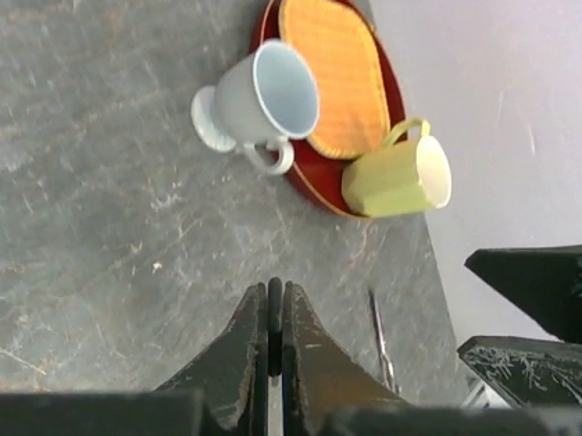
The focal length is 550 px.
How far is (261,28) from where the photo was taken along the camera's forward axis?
578 mm

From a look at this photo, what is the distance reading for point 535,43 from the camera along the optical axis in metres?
0.739

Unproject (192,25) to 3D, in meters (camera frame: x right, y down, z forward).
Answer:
(-0.097, -0.188, 0.533)

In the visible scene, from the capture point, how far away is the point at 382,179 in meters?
0.620

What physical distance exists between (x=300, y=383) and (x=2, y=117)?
37.1cm

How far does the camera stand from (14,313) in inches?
14.19

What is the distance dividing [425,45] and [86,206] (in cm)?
59.9

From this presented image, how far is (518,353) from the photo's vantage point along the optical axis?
0.225 metres

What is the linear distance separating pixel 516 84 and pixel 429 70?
0.127 meters

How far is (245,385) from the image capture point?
8.1 cm

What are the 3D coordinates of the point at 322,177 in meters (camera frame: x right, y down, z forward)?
(0.037, -0.048, 0.642)

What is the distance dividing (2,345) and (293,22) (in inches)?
17.72

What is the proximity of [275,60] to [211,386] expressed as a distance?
432 mm

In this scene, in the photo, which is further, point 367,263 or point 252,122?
point 367,263

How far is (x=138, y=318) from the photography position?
43.2 centimetres

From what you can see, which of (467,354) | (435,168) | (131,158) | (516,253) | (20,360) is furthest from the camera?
(435,168)

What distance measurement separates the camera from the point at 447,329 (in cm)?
83.2

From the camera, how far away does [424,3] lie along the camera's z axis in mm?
814

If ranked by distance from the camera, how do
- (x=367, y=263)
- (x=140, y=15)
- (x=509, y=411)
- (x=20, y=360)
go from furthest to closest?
(x=367, y=263) → (x=140, y=15) → (x=20, y=360) → (x=509, y=411)

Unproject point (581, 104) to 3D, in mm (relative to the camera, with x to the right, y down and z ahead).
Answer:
(383, -149, 721)

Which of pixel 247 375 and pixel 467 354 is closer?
pixel 247 375

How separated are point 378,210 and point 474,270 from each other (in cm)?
33.1

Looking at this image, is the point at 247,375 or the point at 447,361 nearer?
the point at 247,375
